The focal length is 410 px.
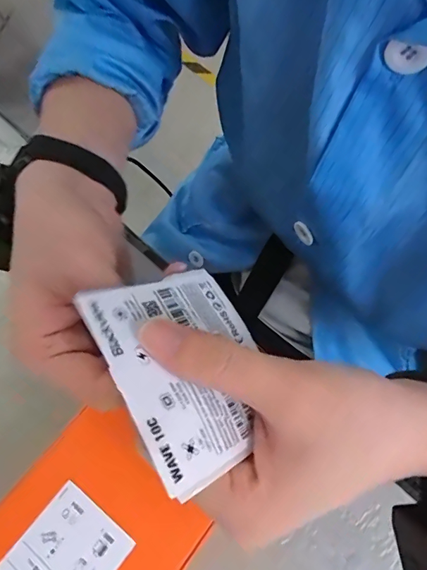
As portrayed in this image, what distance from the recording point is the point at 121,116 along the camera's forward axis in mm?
311

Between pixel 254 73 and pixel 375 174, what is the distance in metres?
0.101

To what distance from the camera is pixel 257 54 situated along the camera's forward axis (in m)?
0.252

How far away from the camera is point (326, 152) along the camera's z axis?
238 millimetres

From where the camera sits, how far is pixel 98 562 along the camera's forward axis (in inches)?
8.22

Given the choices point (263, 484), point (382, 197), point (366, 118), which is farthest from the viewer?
point (382, 197)

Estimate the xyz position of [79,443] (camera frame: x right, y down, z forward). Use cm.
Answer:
(-7.4, 8.8, 23.0)

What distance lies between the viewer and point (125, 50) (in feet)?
1.020

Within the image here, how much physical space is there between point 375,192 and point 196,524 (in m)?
0.211

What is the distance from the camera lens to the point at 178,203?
1.740 feet

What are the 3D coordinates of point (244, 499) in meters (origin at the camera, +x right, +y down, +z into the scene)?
(0.011, 0.076, 0.146)

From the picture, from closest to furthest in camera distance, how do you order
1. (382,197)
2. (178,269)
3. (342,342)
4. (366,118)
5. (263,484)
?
(263,484) < (178,269) < (366,118) < (382,197) < (342,342)

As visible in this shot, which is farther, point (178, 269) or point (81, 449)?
point (81, 449)

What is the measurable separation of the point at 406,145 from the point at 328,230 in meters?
0.071

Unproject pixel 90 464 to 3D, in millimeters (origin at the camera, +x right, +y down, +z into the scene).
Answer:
(-67, 98, 227)

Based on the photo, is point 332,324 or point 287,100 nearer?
point 287,100

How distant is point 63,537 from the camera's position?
213 mm

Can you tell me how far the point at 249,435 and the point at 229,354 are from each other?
0.119ft

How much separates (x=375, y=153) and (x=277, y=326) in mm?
262

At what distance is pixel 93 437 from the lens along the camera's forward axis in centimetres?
23.2

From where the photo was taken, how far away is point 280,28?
232 mm

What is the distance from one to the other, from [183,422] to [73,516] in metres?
0.118
